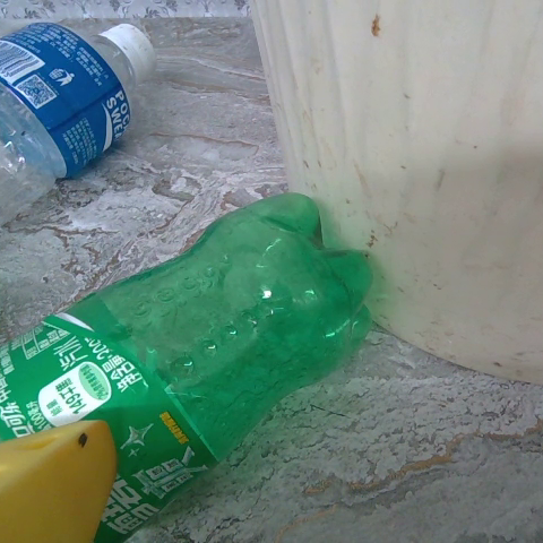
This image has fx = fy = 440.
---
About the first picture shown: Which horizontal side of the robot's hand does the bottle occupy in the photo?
Left.
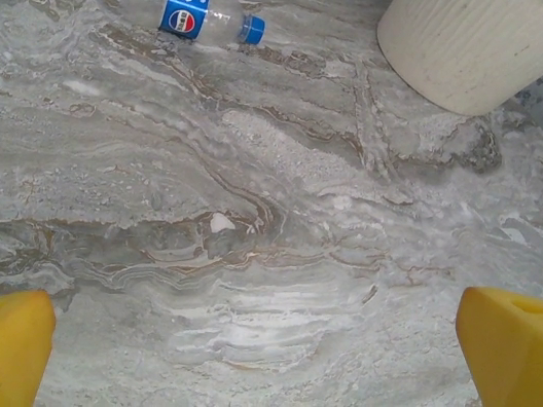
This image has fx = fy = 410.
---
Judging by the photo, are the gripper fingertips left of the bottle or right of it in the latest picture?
Right.
